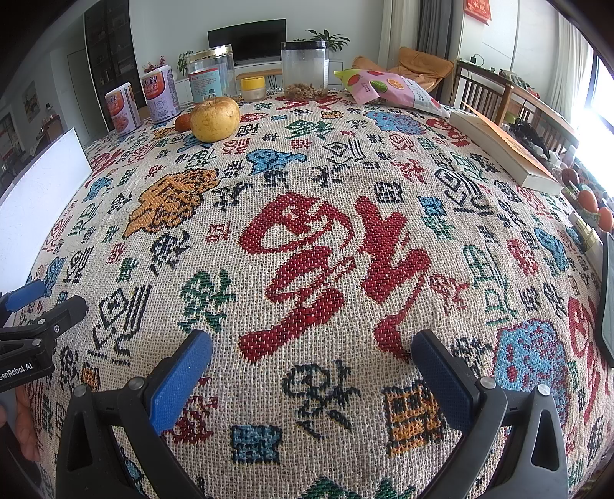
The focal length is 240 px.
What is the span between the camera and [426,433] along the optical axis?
0.264 feet

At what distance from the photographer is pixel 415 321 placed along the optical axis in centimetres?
11.6

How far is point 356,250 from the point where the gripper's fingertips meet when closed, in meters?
0.055

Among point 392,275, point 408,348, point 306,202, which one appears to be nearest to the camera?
point 408,348

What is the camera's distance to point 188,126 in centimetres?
28.2

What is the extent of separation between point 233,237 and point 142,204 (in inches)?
4.53

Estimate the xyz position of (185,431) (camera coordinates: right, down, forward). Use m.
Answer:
(-0.061, 0.081, 0.081)

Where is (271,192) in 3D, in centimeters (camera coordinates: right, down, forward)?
(-3.0, -5.5, 17.5)

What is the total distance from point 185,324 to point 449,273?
162 mm

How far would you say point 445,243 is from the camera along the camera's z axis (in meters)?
0.148

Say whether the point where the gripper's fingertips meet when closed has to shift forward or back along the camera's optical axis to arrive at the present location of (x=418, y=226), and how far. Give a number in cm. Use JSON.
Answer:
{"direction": "forward", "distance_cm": 2.9}

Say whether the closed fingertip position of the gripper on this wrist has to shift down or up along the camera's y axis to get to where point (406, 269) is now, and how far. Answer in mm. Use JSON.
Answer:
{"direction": "up", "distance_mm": 33}

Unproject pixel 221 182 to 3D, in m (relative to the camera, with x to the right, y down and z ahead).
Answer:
(-0.080, -0.073, 0.193)

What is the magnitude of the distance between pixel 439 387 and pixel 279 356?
0.074 meters

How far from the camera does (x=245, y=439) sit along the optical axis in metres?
0.083

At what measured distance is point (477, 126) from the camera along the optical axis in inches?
10.43

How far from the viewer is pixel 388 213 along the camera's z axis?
0.167 m

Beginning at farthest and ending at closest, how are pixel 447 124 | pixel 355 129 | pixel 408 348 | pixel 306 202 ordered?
pixel 447 124, pixel 355 129, pixel 306 202, pixel 408 348

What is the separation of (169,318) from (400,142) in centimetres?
28.5

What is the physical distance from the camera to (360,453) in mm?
78

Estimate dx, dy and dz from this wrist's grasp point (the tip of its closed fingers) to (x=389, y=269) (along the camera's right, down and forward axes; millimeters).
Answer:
(47, -33, 8)

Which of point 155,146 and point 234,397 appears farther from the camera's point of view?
point 155,146

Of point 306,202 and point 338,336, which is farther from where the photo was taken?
point 306,202

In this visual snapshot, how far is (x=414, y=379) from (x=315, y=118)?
0.320m

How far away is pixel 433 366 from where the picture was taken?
8.0 cm

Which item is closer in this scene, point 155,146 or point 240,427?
point 240,427

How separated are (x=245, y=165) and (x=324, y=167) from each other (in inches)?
3.13
